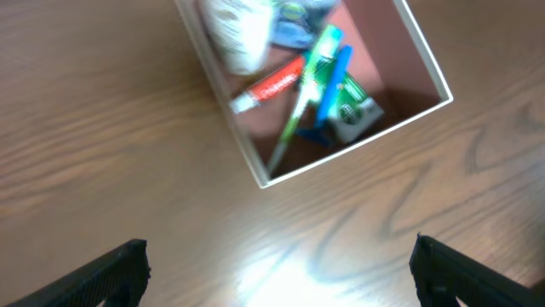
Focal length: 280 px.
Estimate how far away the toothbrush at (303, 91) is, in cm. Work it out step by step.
Physical size ≈ 16.7 cm
Opposite edges: (267, 165), (335, 26)
Size in the image = √((335 - 267)² + (165 - 26)²) = 155 px
Distance = focal length × physical size / size in the image = 280 × 16.7 / 155 = 30.2 cm
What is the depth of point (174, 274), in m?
0.305
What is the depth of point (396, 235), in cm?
32.8
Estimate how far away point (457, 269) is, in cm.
7.2
